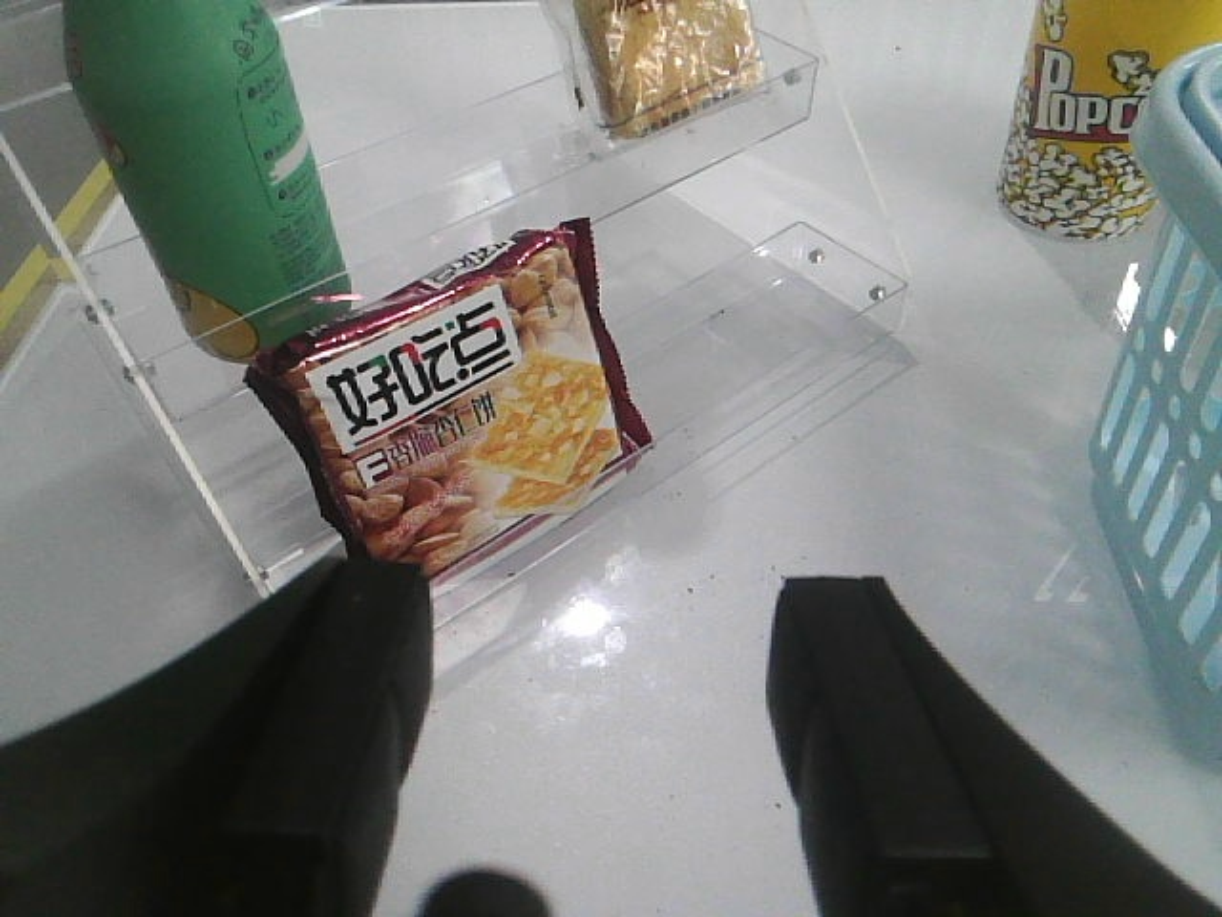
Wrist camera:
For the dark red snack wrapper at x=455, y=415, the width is 0.13 m.
